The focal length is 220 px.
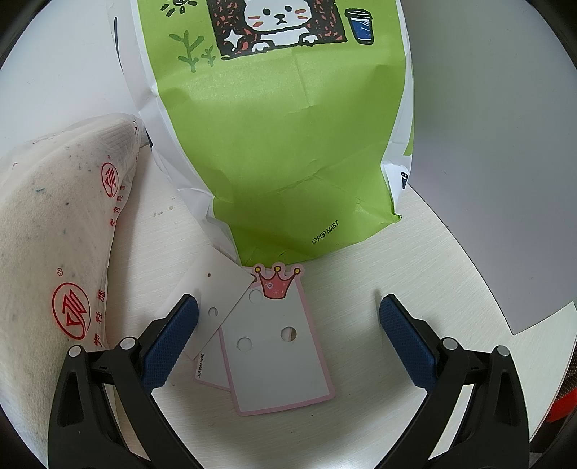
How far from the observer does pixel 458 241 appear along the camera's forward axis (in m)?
0.264

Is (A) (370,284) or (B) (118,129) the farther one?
(B) (118,129)

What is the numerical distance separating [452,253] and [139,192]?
524mm

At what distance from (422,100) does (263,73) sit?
226mm

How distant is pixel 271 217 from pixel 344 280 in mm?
108

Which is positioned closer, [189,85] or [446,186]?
[189,85]

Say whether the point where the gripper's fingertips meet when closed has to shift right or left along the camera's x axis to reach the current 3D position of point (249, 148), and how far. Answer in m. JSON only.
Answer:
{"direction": "left", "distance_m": 0.032}

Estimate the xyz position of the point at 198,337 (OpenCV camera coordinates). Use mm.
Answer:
(-96, 110, 207)

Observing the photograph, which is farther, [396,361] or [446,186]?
[446,186]

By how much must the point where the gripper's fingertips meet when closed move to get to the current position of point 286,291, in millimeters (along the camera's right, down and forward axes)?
(-2, 25, 109)

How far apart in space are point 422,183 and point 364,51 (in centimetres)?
23.2

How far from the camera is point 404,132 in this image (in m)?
0.217

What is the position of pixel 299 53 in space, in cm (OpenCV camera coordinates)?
(0.9, -14.1, 13.1)

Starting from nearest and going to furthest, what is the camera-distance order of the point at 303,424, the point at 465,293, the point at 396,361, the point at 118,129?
the point at 303,424 < the point at 396,361 < the point at 465,293 < the point at 118,129

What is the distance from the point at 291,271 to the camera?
0.821 feet

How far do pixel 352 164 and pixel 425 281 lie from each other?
168 millimetres

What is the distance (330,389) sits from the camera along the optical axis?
0.174 meters

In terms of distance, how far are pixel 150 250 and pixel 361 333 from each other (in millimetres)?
286

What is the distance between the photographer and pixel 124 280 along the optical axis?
23.9 cm

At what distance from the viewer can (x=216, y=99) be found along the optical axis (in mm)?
141

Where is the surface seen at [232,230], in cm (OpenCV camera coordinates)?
(-5.8, -0.4, 22.6)

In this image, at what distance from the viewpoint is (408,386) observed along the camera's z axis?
0.545ft

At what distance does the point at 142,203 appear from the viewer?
1.049 feet

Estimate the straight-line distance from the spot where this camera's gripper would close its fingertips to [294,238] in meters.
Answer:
0.108

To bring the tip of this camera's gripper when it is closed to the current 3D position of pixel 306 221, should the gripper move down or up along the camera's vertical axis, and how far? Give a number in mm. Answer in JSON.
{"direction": "up", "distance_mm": 50}

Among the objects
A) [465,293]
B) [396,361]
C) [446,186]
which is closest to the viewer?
[396,361]

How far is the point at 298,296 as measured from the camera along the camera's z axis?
234 mm
